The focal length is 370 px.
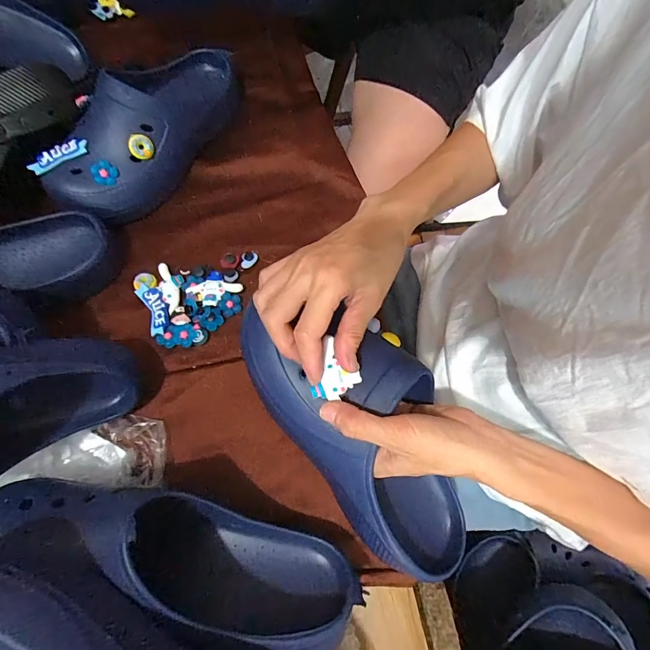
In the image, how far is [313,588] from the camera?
0.954 feet

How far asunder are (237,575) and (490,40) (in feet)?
2.592

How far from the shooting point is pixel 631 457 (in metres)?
0.228

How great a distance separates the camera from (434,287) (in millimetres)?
456

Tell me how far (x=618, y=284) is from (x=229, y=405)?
328mm

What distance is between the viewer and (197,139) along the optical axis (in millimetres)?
457

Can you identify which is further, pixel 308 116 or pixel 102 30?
pixel 102 30

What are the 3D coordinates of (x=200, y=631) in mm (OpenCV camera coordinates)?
(-79, 195, 233)

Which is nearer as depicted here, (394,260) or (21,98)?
(394,260)

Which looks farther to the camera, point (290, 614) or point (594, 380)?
point (290, 614)

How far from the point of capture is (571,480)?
260mm

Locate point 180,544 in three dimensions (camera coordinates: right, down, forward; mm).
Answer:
(-115, 175, 293)

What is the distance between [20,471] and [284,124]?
0.471 m

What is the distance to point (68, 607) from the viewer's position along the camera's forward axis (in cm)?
20.8

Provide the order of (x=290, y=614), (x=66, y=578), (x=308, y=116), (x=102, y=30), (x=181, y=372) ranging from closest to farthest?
(x=66, y=578)
(x=290, y=614)
(x=181, y=372)
(x=308, y=116)
(x=102, y=30)

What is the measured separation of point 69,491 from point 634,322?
422mm

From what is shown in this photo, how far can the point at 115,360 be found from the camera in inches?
12.86

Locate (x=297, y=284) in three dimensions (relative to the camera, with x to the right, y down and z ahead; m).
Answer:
(-0.019, -0.028, 0.254)

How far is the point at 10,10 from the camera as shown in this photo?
440 mm

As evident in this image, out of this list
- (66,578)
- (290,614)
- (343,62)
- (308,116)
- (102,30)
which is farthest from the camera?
(343,62)

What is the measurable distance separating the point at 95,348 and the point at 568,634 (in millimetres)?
533

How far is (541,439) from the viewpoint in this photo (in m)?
0.359

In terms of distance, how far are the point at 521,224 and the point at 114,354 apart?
36.9 centimetres
